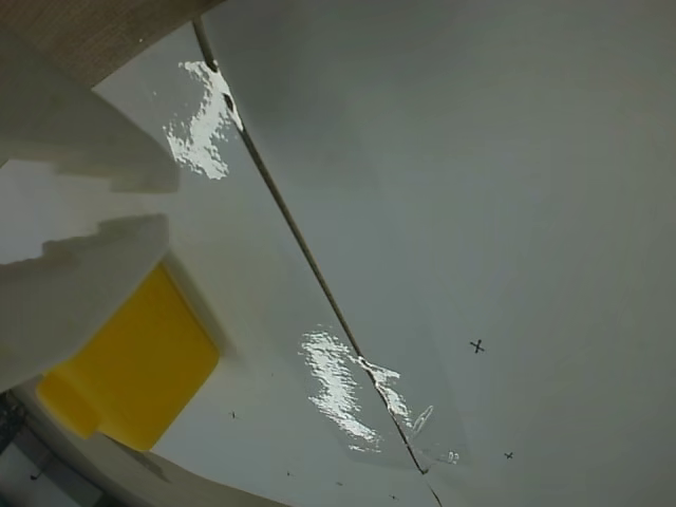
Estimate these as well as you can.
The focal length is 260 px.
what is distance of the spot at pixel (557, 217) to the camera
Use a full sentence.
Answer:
Measured from the camera, the spot at pixel (557, 217) is 9.6 centimeters away.
